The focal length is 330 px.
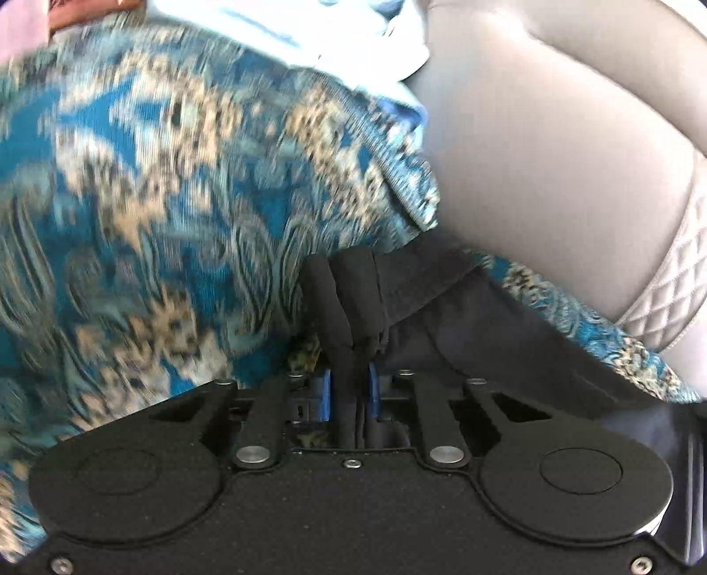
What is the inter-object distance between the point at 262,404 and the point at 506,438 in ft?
0.20

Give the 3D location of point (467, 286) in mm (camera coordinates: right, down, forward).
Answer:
(80, 1, 220)

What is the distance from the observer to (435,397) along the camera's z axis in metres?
0.09

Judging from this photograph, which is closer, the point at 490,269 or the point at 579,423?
the point at 579,423

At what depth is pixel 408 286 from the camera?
20.2cm

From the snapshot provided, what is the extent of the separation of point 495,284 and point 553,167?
136mm

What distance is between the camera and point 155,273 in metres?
0.13

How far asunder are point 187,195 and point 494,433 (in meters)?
0.16

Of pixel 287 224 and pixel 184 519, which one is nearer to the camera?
pixel 184 519

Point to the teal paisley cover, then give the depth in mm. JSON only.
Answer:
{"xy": [155, 199], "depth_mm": 135}

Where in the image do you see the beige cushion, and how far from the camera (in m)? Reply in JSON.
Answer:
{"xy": [553, 132], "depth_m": 0.240}

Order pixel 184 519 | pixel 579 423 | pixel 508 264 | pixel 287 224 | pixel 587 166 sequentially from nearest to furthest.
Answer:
pixel 184 519, pixel 579 423, pixel 287 224, pixel 587 166, pixel 508 264

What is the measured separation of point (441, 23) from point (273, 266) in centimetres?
32.4

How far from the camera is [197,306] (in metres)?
0.15

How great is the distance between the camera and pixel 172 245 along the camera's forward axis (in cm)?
14.0

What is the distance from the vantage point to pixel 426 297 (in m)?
0.20

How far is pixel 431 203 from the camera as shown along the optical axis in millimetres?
300

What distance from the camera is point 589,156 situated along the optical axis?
228 millimetres

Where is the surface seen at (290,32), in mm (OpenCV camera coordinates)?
(-49, -202, 206)
